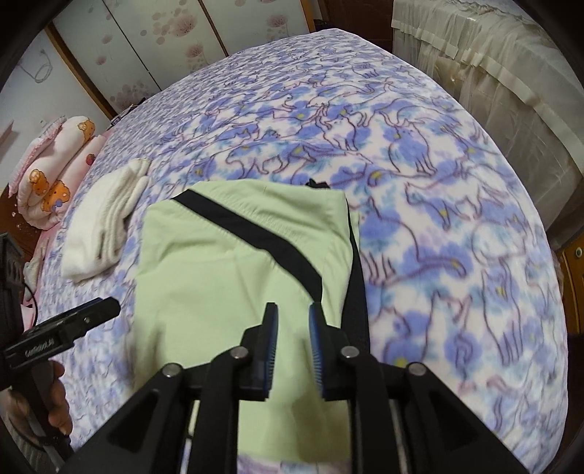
**Question:** Please tell me the depth of point x=239, y=86 as seen from the camera.
**Answer:** 53.7cm

**Question:** Range to point x=425, y=129?
**Answer:** 26.6cm

**Question:** Is point x=406, y=317 set back farther from the camera than point x=159, y=202?
**Answer:** No

**Question:** Length of the straight line joining point x=159, y=202 and point x=281, y=107?
**Answer:** 30.3cm

**Question:** Length of the straight line joining point x=239, y=86 and point x=438, y=100?
**Answer:** 55.3cm

**Question:** Are the camera and point x=281, y=107 less than 29cm apart?
**Answer:** No

**Question:** Tell me the distance from the camera to point x=141, y=218.
**Answer:** 36.7cm

**Question:** Report the depth value at point x=438, y=100.
**Answer:** 28.4cm

